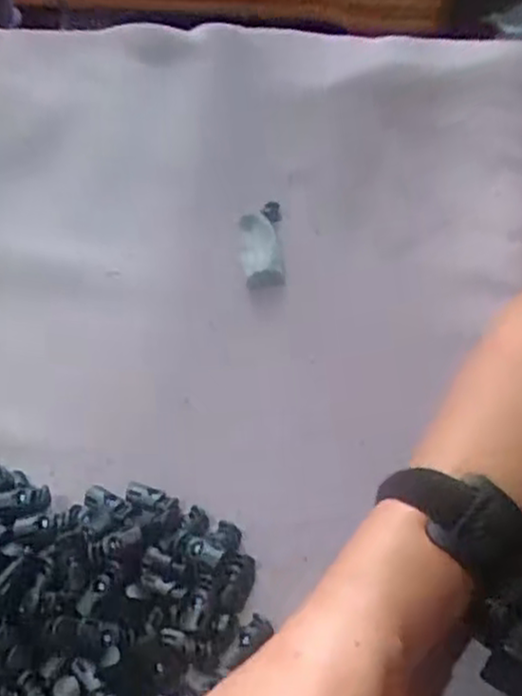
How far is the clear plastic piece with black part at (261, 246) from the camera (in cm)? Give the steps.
Opposite edges: (266, 202), (272, 287)
Physical size ≈ 5.5 cm
Size in the image = √((272 − 266)² + (287 − 202)²) = 85 px
Focal length ≈ 740 px
Distance from the camera = focal length × physical size ÷ size in the image = 740 × 5.5 ÷ 85 = 47.9 cm
